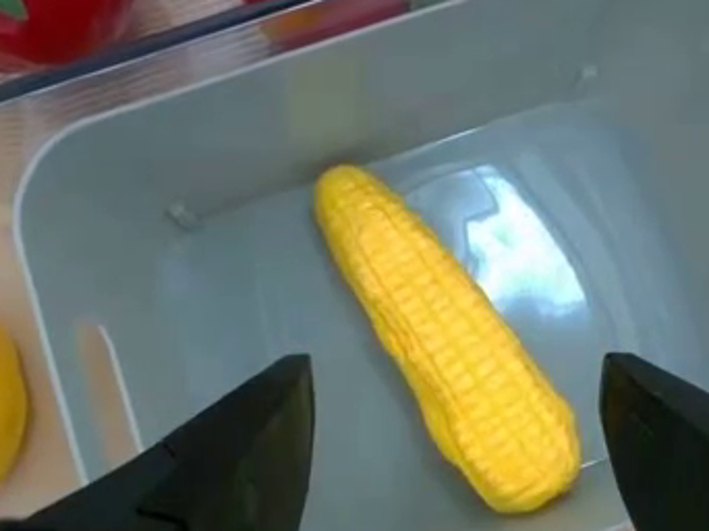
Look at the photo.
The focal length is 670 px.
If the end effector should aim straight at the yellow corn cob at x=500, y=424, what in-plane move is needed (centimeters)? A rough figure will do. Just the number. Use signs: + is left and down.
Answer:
-2, 5
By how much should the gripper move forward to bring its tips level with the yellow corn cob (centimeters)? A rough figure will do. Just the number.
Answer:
7
